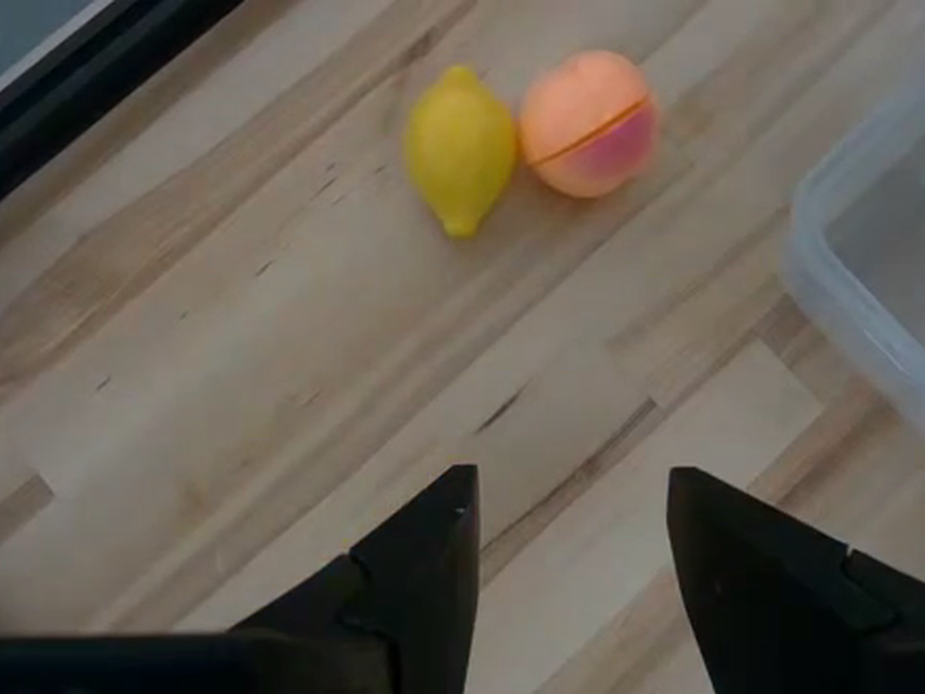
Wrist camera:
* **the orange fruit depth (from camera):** 242 millimeters
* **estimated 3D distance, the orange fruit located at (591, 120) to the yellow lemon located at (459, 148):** 48 millimeters
